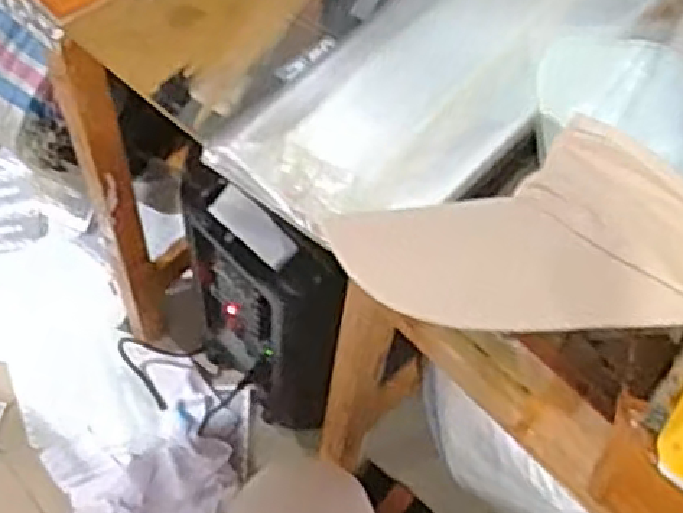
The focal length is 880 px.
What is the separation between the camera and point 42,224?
1441 millimetres

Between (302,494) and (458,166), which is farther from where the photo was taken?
(302,494)

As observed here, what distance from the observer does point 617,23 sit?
0.683m

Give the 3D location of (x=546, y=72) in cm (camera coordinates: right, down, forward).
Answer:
(14.3, -12.8, 62.8)

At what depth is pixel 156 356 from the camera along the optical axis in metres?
1.321

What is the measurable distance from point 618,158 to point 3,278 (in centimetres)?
118.1

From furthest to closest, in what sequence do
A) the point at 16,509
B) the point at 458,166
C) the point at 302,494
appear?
the point at 16,509 > the point at 302,494 > the point at 458,166

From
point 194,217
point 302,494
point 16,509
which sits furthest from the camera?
point 16,509

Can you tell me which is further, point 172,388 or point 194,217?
point 172,388

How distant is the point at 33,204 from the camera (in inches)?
57.34

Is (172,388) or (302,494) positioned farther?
(172,388)

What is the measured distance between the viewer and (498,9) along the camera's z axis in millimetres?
640

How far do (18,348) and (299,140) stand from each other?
3.024 feet

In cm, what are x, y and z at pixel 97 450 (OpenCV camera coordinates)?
(-35.5, 28.1, 124.6)

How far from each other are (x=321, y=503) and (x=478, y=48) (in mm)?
351

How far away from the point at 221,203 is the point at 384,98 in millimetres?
405

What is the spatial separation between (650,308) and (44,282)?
117.4cm

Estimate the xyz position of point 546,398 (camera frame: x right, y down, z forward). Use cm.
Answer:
(13.9, 9.7, 60.8)

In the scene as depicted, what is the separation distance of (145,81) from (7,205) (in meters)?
0.924

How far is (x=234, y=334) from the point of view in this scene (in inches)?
46.88

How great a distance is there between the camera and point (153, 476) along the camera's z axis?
1.229 m

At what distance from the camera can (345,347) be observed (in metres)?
0.899

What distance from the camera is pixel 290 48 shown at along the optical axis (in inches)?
26.14
